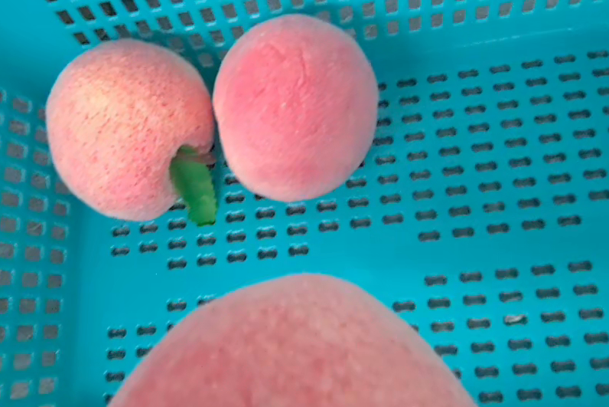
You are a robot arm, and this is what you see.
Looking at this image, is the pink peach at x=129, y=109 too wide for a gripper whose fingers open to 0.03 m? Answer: Yes
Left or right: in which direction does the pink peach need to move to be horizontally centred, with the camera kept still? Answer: Right
